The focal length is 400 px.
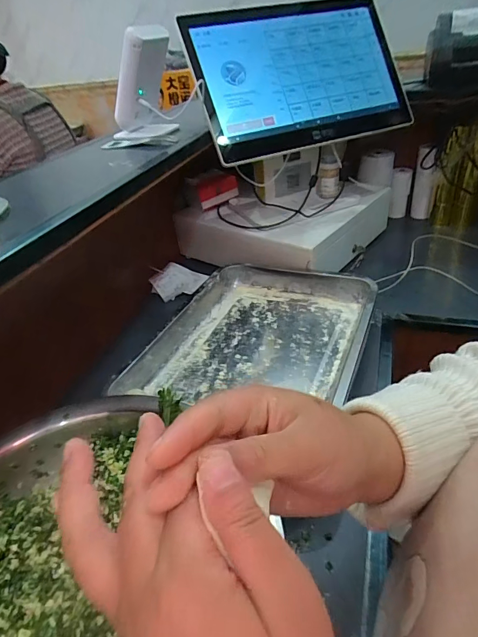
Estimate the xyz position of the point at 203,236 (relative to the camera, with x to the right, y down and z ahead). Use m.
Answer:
(-0.077, -0.177, 0.851)

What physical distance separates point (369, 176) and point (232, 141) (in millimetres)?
441

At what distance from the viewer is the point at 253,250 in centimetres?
79.2

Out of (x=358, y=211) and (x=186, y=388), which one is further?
(x=358, y=211)

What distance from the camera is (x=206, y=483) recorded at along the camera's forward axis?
0.527ft

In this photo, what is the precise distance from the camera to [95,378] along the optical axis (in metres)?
0.772

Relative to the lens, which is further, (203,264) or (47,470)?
(203,264)

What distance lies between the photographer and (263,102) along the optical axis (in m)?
0.661

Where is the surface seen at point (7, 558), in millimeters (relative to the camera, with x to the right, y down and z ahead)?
(-217, 225, 376)

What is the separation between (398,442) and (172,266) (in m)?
0.665

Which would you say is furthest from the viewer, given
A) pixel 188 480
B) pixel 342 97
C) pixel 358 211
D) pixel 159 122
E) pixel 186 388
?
pixel 358 211

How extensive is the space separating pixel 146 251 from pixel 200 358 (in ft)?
1.293

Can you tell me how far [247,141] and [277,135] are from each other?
0.188ft

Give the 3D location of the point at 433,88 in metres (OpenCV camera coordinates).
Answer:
(0.356, -0.421, 0.721)

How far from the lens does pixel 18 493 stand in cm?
43.2

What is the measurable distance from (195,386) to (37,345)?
13.88 inches

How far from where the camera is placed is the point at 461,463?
0.248 metres

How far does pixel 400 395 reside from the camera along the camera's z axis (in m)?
0.280

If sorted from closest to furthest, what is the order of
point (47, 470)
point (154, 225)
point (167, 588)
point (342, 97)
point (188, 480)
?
point (167, 588) → point (188, 480) → point (47, 470) → point (342, 97) → point (154, 225)

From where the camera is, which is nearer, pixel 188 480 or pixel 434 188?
pixel 188 480

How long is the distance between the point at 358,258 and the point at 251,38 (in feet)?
1.470

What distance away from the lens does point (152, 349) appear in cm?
58.5

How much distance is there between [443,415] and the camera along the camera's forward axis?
0.866ft
